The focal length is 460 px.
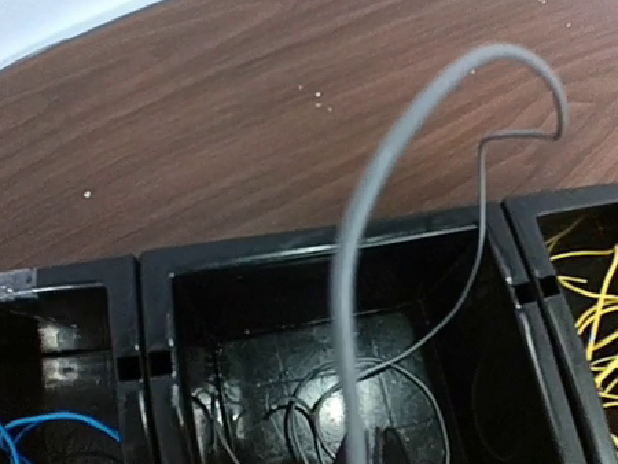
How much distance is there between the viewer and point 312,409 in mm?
189

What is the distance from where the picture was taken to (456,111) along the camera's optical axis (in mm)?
268

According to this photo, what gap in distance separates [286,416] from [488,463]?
86 millimetres

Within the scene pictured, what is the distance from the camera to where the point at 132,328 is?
125 millimetres

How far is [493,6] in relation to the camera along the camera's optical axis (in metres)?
0.324

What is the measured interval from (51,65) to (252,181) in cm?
17.3

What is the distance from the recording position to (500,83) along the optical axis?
284 millimetres

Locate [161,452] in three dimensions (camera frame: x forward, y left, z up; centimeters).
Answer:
(11.1, 4.1, -5.9)

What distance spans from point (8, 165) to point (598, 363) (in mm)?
343

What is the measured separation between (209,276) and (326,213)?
10.4 cm

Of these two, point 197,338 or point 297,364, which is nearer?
point 197,338

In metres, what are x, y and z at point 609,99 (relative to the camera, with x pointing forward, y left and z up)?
(0.289, -0.226, 0.100)

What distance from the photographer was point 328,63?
0.279 metres

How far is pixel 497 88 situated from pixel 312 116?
129 millimetres

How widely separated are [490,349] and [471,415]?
4.0cm

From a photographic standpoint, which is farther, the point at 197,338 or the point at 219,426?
the point at 219,426

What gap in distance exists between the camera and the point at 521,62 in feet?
0.963

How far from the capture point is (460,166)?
0.250 meters

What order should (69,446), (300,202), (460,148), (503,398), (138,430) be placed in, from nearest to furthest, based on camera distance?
(138,430) < (503,398) < (69,446) < (300,202) < (460,148)

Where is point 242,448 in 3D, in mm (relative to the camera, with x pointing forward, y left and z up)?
(180, 30, -91)

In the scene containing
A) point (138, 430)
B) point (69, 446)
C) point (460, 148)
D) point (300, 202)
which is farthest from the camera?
point (460, 148)

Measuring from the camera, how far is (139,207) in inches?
9.00

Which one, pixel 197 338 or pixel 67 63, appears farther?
pixel 67 63
